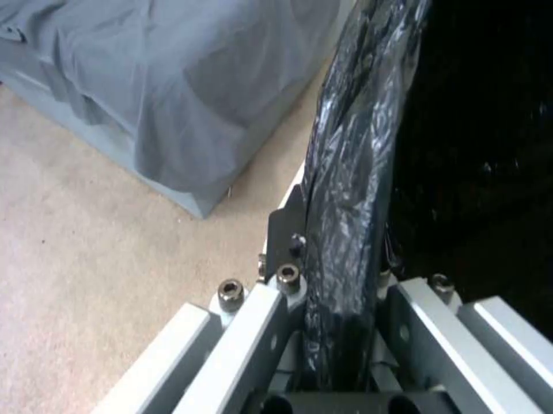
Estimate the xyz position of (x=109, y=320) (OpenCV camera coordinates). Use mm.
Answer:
(-314, 154, 530)

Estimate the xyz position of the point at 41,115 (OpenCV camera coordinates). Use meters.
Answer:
(-0.861, -0.266, 1.028)

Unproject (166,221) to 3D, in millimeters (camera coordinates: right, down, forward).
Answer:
(-247, 17, 636)

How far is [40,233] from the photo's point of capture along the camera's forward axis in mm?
696

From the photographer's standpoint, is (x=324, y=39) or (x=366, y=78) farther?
(x=324, y=39)

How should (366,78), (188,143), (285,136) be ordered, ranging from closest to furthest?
(366,78), (188,143), (285,136)

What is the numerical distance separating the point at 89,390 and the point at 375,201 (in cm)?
55.6

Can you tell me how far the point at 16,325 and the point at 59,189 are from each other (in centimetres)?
32.0

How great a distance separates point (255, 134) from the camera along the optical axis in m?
0.625

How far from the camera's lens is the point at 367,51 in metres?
0.109

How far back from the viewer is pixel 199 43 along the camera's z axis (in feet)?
1.418

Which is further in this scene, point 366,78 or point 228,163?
point 228,163

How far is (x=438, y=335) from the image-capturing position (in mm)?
77

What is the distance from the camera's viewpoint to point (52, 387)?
1.577 feet

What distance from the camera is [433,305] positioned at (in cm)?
8.6

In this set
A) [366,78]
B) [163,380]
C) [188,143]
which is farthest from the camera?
[188,143]

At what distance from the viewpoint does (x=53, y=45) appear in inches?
20.30

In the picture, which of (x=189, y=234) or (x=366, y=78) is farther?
(x=189, y=234)

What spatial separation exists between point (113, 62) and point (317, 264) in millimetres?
477

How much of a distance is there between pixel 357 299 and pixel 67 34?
645 mm

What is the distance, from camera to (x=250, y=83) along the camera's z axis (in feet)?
1.720

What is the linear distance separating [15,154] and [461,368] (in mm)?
1255

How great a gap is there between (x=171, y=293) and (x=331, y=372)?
50.0 cm
